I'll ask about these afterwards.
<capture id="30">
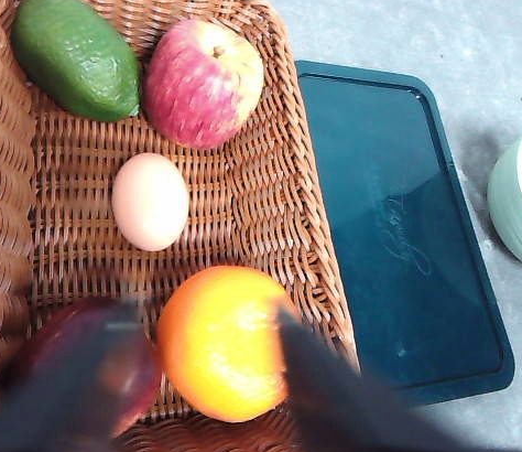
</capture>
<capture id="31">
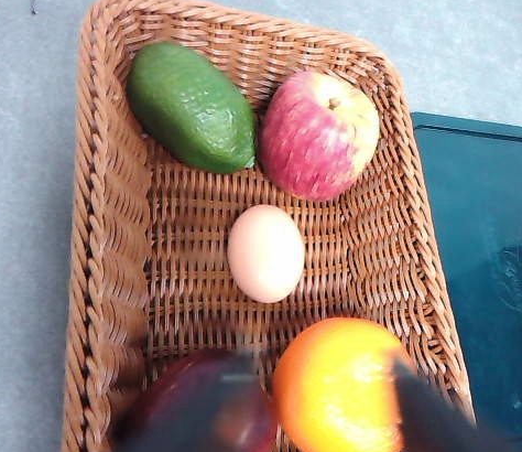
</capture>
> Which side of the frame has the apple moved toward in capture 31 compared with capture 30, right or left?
right
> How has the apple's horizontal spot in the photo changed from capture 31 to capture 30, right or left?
left
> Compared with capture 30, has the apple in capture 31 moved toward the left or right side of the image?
right
